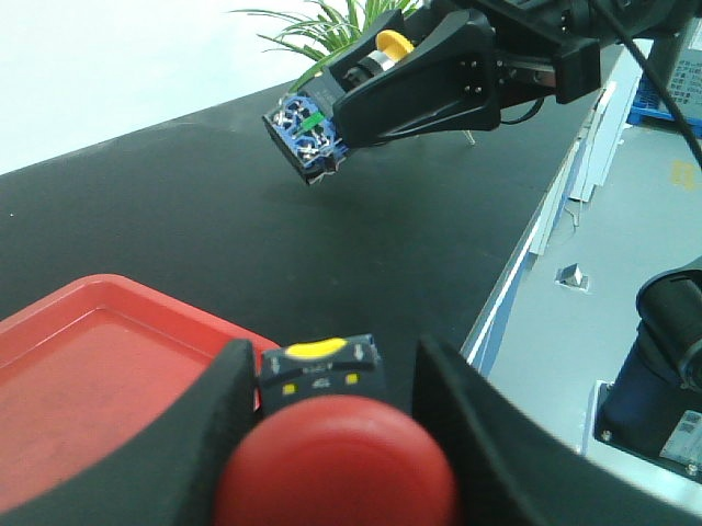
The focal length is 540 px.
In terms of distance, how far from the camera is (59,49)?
85.8 centimetres

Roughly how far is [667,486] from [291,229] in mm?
507

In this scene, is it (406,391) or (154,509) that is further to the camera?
(406,391)

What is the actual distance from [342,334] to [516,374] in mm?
1284

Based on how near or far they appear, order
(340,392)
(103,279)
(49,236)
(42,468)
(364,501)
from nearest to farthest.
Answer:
(364,501) < (340,392) < (42,468) < (103,279) < (49,236)

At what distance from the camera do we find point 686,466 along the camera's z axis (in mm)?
508

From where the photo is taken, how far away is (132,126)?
1033 mm

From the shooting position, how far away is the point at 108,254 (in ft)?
2.204

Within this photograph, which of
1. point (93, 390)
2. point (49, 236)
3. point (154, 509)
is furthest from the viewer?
point (49, 236)

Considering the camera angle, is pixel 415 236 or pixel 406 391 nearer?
pixel 406 391

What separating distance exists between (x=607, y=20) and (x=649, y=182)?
332.3cm

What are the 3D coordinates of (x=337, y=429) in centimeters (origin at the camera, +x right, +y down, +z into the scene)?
(0.0, 2.9, 8.3)

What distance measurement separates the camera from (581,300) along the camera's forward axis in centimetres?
206.0

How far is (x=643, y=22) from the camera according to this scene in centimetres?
27.5

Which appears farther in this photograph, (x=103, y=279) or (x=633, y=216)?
(x=633, y=216)

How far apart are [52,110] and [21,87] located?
2.50 inches

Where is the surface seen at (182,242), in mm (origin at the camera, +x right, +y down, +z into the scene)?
(-203, 2, 710)

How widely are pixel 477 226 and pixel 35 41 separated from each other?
72.1 cm

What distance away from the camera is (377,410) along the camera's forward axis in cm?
8.7

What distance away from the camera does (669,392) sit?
48.6 centimetres

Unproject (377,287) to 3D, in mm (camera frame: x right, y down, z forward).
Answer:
(49, 56, 654)

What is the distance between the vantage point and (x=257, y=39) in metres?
1.285

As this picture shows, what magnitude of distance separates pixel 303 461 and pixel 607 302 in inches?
88.41
